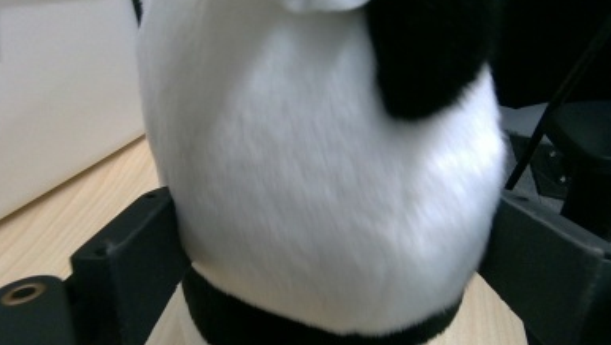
Compute the depth of point (505, 70) in camera coordinates. Report lengths in centimetres. Return JSON. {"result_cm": 119.7}
how about point (54, 135), is it farther than 40 cm from the camera
Return JSON. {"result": false}
Which is nearer in depth, point (181, 157) or point (81, 231)? Return JSON. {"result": "point (181, 157)"}
quick q: point (608, 163) under 20 cm from the cam? Return JSON. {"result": false}
